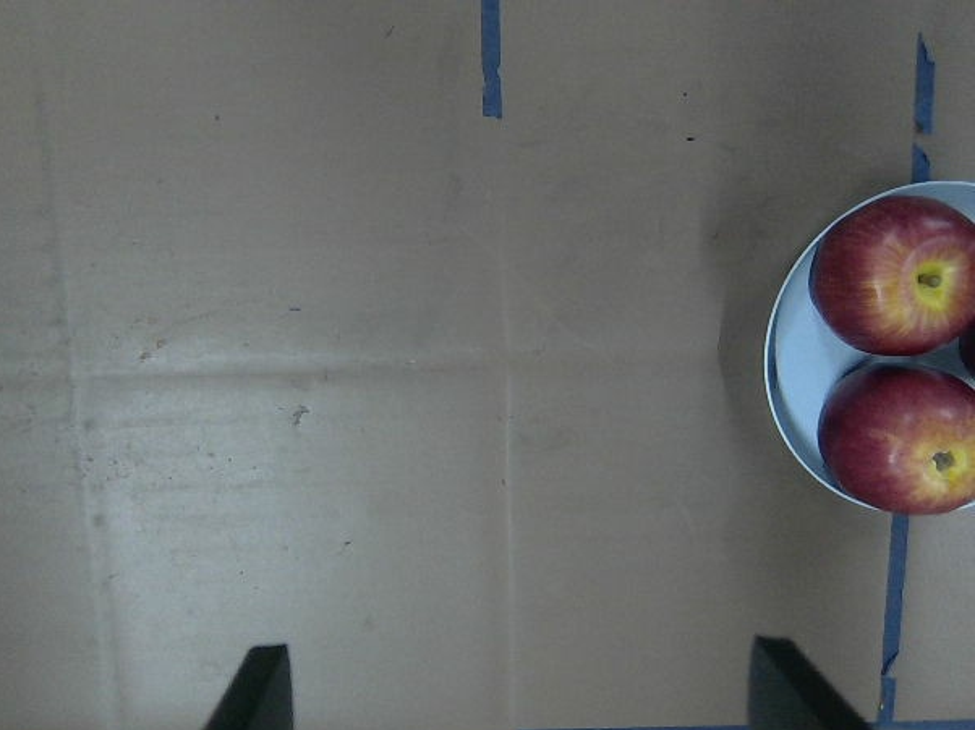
Where is the plate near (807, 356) left-right relative to the gripper fingers, and how far, in millimeters? Return JSON. Positive means right. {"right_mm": 177}
how far is the apple near (894, 266) away from the gripper tips
(in millimeters) Return JSON. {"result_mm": 291}
Would a 400 mm advance of the TCP along its approach vector fall short of the plate? Return JSON. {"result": false}
Using the camera on the wrist, should the hand be nudged up or down to point right at the plate? Return JSON. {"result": "up"}
